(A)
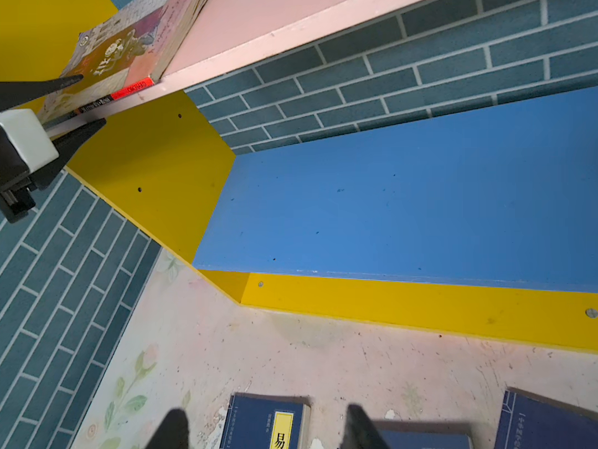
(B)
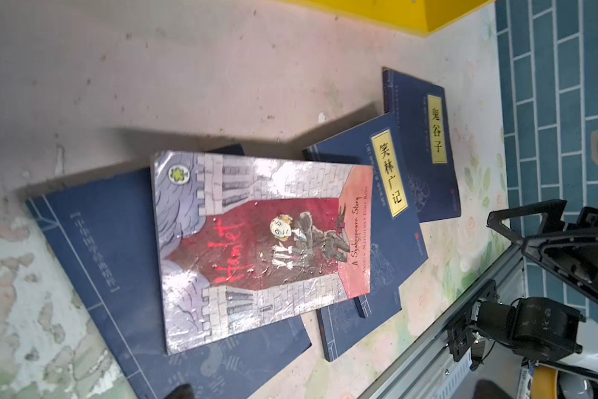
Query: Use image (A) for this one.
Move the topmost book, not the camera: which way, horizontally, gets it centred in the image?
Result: right
